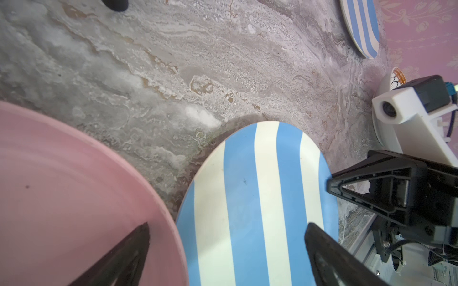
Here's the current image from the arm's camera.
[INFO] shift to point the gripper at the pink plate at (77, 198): Left: 3.3 inches, up: 0.9 inches
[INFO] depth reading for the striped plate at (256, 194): 6.0 inches
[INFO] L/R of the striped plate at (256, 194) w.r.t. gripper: Right
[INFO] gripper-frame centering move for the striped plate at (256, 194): Right: 1.1 inches, down: 0.9 inches
